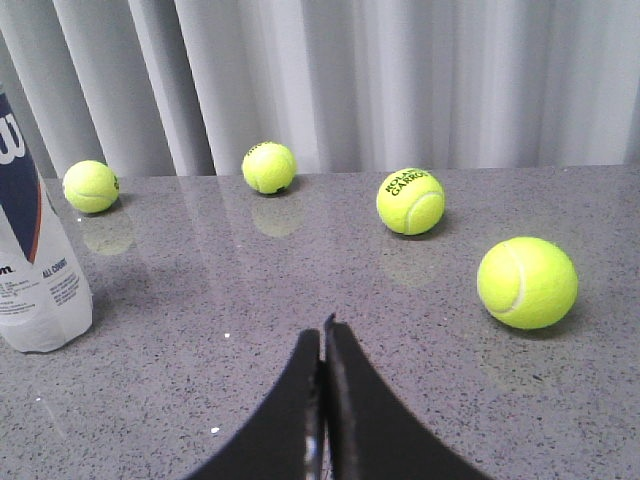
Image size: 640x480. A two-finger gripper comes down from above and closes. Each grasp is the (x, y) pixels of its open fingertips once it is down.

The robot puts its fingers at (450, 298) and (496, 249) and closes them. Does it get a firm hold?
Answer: No

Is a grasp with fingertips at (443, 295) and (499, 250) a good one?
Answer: No

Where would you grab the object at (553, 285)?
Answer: [[472, 289], [587, 286]]

